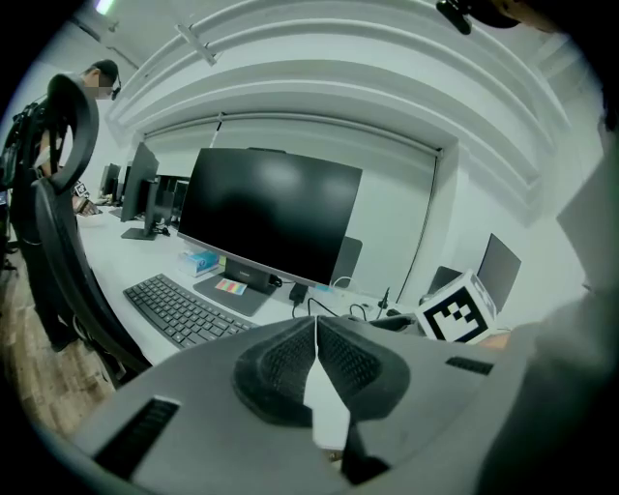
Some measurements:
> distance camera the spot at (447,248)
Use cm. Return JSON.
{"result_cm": 61.4}
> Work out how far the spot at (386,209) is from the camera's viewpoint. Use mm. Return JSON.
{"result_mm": 840}
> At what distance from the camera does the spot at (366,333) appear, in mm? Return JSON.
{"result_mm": 76}
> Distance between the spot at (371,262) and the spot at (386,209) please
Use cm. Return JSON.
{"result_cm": 35.0}
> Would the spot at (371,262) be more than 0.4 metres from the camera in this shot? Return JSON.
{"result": true}
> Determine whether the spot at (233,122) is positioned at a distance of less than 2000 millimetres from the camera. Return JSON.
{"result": true}
